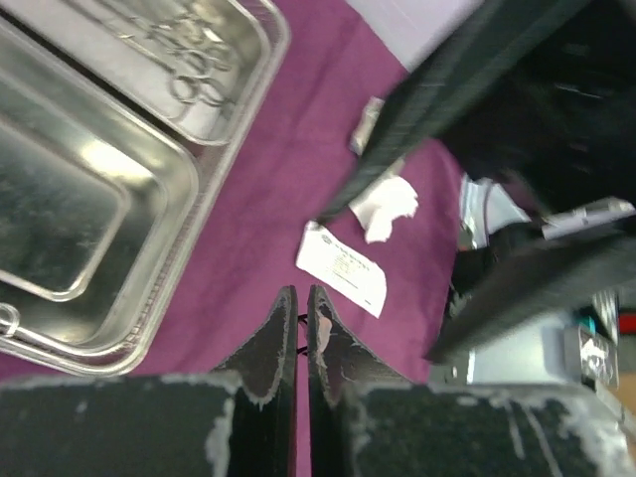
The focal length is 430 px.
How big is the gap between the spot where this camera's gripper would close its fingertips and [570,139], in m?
0.114

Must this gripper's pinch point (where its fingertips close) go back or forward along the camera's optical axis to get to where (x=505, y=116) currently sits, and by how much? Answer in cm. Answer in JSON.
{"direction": "forward", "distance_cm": 2.2}

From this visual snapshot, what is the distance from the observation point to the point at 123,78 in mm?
342

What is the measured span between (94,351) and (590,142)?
0.857ft

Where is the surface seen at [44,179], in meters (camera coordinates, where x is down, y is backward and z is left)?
(-0.040, -0.284, 0.185)

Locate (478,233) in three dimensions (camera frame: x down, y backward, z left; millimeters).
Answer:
(-9, -685, -254)

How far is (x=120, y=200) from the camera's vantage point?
0.316 meters

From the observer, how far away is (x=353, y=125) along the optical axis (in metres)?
0.540

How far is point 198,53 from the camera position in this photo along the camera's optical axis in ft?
1.289

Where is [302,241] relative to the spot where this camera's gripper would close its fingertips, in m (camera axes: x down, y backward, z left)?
(-0.015, -0.287, 0.011)

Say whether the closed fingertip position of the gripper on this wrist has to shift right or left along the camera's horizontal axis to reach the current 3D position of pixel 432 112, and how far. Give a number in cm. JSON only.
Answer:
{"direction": "right", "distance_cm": 4.3}

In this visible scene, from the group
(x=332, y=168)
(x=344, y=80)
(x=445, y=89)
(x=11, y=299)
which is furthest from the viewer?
(x=344, y=80)

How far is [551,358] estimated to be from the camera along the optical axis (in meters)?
0.777

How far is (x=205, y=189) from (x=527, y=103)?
21.5 cm

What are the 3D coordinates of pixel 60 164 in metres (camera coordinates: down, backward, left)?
(-0.052, -0.294, 0.180)

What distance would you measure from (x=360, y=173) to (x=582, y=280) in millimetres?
84

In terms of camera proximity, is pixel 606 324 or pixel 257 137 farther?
pixel 606 324

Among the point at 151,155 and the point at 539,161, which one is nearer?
the point at 539,161

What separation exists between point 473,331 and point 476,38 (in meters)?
0.100

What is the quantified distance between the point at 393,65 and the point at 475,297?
0.546m

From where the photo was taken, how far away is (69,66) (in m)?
0.272

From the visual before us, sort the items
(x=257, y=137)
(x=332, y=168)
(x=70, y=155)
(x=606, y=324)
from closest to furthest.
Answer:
(x=70, y=155), (x=257, y=137), (x=332, y=168), (x=606, y=324)

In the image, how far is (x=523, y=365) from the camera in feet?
2.291

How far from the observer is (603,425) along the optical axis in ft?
0.104

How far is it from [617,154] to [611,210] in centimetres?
2.5

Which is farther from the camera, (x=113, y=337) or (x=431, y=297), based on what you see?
(x=431, y=297)

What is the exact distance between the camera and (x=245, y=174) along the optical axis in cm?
41.0
